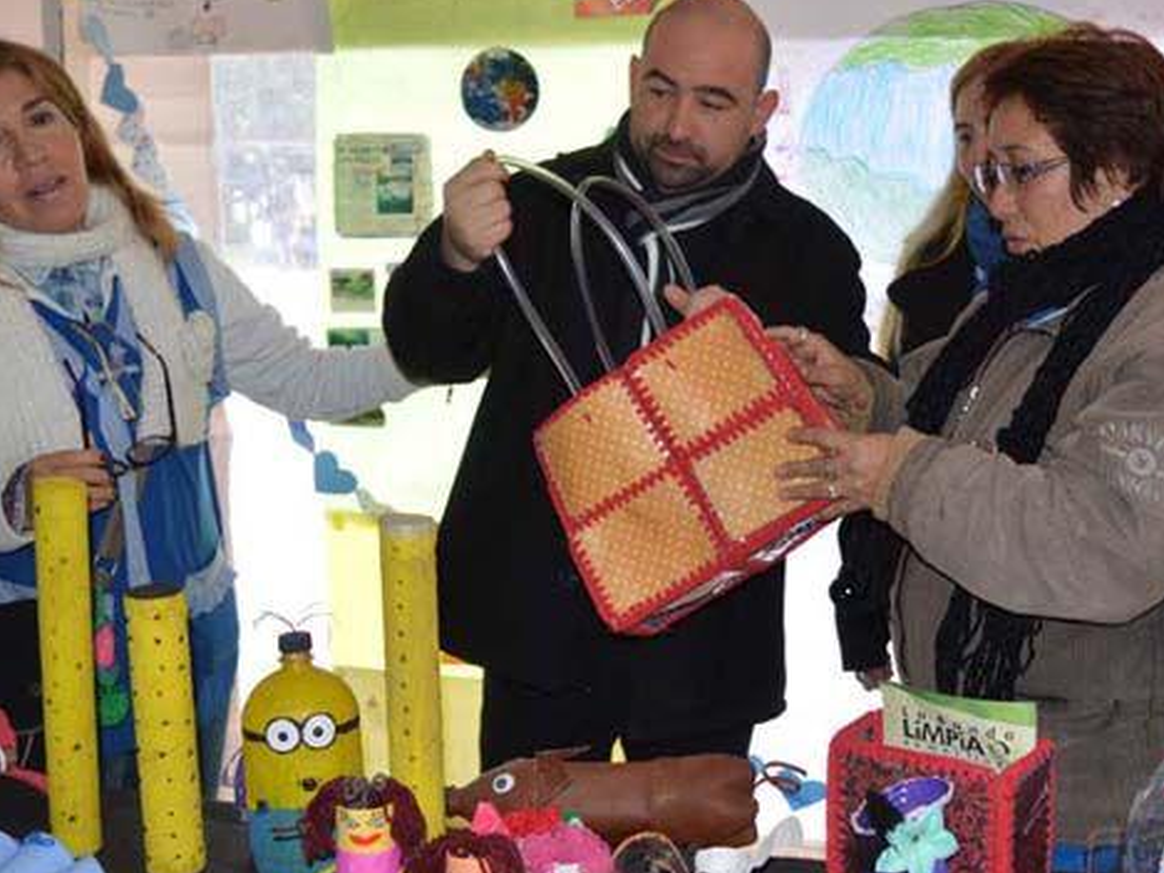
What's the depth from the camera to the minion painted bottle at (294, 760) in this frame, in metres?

2.700 m

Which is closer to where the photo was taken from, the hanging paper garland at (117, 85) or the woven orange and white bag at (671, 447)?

the woven orange and white bag

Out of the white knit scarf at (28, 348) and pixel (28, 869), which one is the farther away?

the white knit scarf at (28, 348)

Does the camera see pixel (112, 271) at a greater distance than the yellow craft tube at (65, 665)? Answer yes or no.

yes

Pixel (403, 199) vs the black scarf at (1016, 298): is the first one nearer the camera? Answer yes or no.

no

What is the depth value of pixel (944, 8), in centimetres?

420.4 cm

